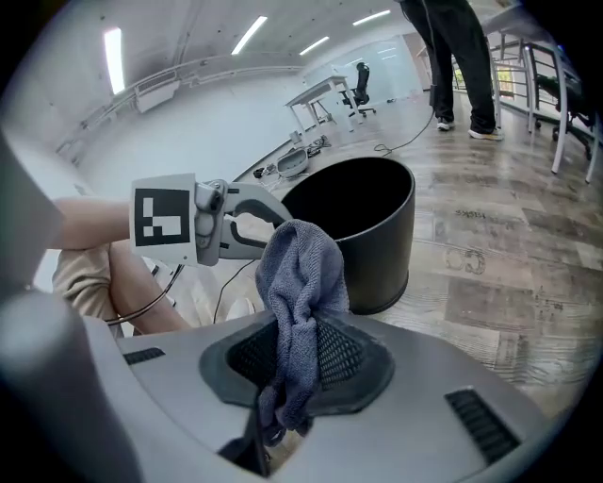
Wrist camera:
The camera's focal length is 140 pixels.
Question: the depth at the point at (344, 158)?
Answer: approx. 98.9cm

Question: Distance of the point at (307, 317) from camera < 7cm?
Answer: no

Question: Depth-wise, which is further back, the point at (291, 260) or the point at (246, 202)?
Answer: the point at (246, 202)

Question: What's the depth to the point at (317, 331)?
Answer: approx. 9.0cm

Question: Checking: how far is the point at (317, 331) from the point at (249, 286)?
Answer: approx. 50.4cm

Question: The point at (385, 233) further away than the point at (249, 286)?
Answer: no

